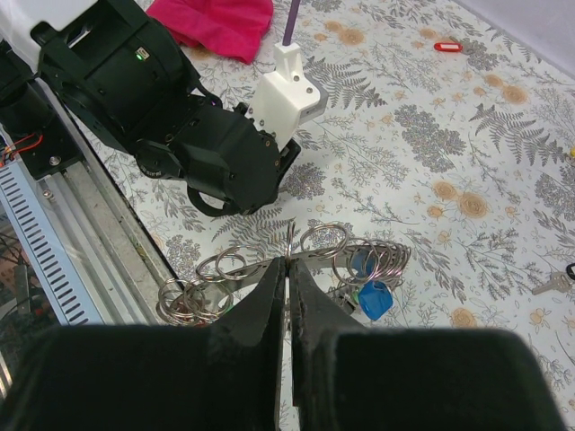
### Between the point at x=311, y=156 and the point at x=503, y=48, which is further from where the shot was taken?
The point at x=503, y=48

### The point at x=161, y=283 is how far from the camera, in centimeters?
42.3 cm

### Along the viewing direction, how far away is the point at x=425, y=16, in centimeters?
65.4 cm

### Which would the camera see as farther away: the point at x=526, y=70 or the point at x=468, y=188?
The point at x=526, y=70

